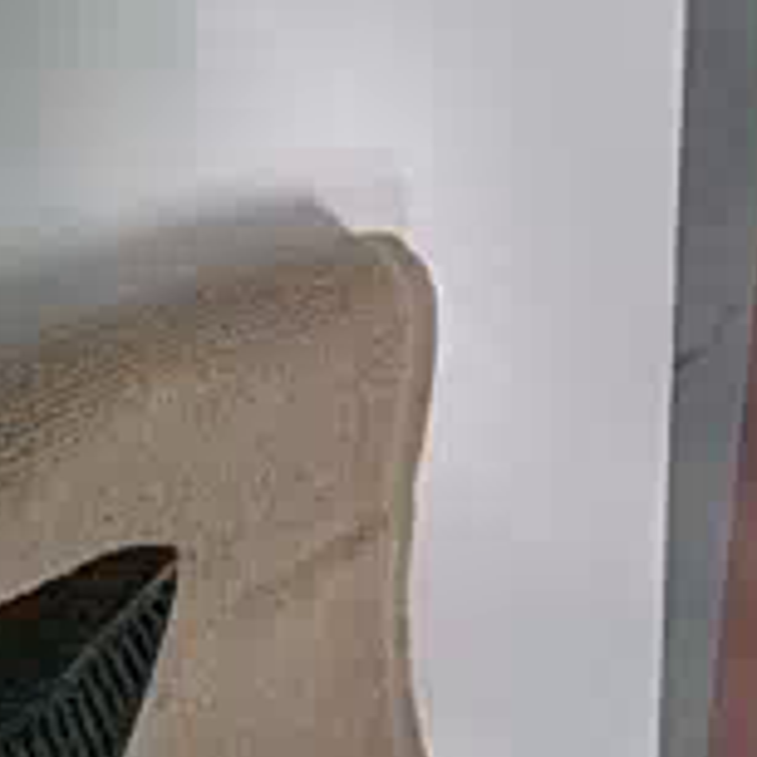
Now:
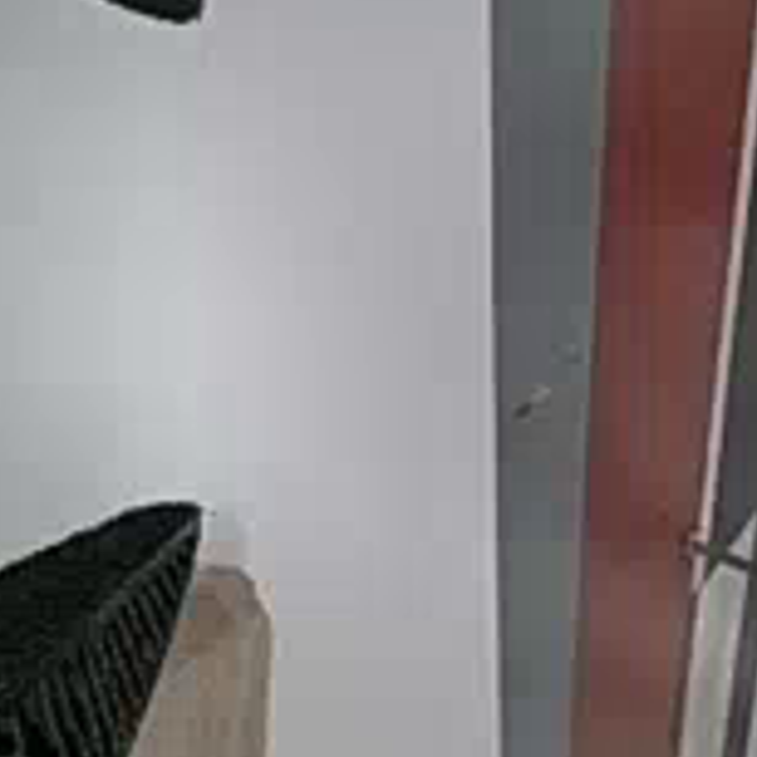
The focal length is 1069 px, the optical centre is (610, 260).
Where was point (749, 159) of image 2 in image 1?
out of view
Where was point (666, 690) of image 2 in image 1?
out of view
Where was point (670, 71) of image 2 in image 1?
out of view
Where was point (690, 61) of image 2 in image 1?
out of view
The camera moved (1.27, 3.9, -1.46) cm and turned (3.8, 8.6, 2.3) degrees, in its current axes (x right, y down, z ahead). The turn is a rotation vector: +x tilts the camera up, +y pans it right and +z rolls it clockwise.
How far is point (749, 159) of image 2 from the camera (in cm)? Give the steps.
Match in image 1: out of view, so can't triangulate
Depth ≈ 322.1 cm
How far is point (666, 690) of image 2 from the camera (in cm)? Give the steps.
Match in image 1: out of view, so can't triangulate
Depth ≈ 382.2 cm
